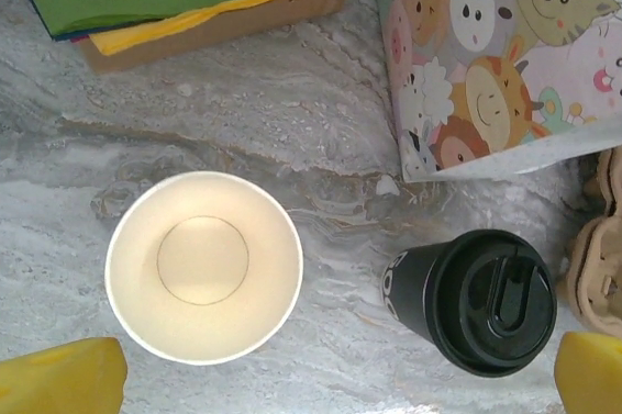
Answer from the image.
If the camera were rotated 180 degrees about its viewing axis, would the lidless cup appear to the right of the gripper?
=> yes
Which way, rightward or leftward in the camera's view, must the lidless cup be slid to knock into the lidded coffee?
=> rightward
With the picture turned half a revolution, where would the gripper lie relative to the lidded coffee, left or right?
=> right
